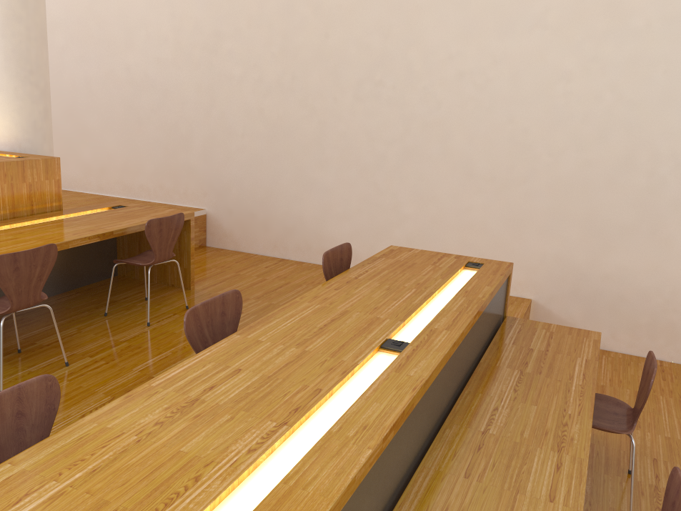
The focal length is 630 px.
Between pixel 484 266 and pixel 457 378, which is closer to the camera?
pixel 457 378

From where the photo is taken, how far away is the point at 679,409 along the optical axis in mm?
4049

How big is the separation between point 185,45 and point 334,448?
5.20 metres

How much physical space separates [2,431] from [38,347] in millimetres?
2186

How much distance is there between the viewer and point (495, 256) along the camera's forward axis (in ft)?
17.0

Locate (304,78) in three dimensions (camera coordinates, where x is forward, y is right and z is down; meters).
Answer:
(5.55, -0.31, -1.55)

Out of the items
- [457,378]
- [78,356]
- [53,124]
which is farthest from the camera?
[53,124]

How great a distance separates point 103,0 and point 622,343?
5.69 meters

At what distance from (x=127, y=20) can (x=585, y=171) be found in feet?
14.7

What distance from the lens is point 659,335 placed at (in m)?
4.82

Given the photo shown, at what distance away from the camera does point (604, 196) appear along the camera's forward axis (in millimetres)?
4776

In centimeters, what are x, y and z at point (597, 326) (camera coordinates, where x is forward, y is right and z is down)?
(499, 200, 56)

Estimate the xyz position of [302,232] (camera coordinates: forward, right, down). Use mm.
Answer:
(5861, -351, -212)

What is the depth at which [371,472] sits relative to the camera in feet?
5.54

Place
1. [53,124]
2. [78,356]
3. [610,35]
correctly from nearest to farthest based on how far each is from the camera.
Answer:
[78,356] → [610,35] → [53,124]

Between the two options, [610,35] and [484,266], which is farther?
[610,35]

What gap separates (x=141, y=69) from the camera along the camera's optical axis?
6.22 m

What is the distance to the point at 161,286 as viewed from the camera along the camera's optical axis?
194 inches

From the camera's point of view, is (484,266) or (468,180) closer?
(484,266)

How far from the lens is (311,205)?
5.77m

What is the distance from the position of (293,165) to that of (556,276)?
8.08 ft

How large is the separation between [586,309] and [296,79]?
310 cm

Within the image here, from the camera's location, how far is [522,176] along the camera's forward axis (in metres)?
4.98
